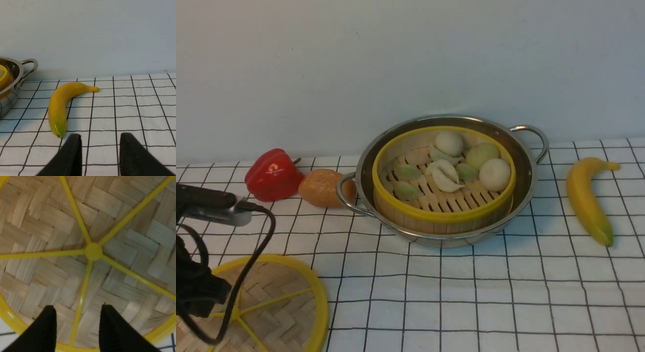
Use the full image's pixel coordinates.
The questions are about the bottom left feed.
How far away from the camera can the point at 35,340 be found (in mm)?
79

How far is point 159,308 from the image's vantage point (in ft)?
0.636

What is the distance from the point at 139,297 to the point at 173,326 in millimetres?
38

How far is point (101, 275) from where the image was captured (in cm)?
18.9

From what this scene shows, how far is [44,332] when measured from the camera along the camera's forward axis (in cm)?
8.5

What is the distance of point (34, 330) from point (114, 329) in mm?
32

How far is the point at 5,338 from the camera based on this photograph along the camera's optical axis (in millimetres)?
198

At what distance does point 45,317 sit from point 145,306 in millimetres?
119

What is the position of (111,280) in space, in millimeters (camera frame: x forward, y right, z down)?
(189, 20, 14)

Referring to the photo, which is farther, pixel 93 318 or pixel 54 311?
pixel 93 318

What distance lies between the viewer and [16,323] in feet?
0.625

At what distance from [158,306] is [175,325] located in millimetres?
21

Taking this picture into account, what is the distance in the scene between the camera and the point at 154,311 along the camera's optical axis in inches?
7.60

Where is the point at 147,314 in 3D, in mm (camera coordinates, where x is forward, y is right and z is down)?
(194, 51, 43)

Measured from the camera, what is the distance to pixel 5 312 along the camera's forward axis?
0.190m

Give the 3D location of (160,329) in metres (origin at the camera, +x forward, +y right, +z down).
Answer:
(0.193, 0.061, 0.056)

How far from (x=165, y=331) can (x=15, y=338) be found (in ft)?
0.446

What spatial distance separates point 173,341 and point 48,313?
15.2 cm

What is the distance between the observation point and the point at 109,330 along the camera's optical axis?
9.4 centimetres

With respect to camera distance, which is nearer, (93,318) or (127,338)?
(127,338)
